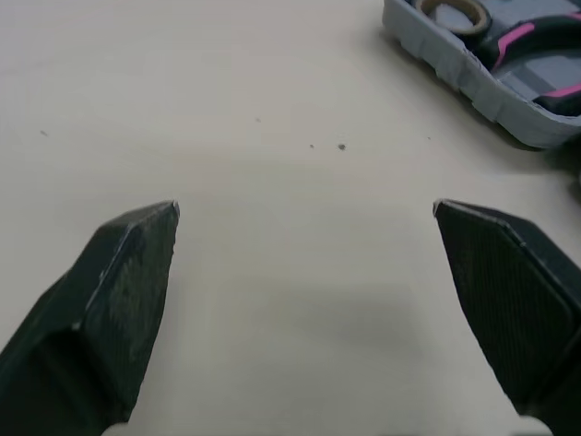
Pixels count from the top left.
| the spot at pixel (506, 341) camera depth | 69 mm |
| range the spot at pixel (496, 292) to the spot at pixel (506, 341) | 9 mm |
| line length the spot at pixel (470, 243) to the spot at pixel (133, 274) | 71 mm |
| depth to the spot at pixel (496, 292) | 71 mm |
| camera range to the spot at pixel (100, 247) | 65 mm |
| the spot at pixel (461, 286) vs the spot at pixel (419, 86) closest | the spot at pixel (461, 286) |
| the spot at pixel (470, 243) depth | 80 mm |
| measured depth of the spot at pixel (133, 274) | 68 mm |
